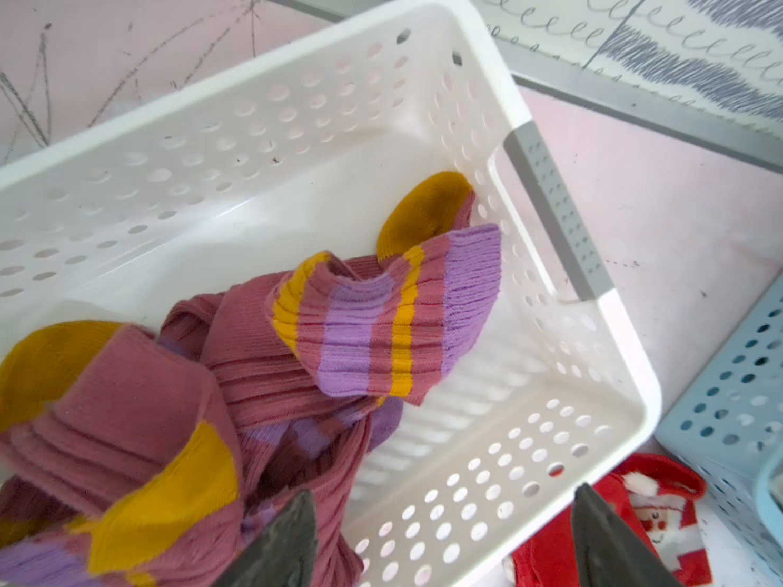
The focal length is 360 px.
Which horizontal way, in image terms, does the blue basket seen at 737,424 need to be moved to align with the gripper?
left
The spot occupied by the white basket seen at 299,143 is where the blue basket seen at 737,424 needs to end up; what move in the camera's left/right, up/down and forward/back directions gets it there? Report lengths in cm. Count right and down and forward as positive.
-24.9, -14.5, -2.3
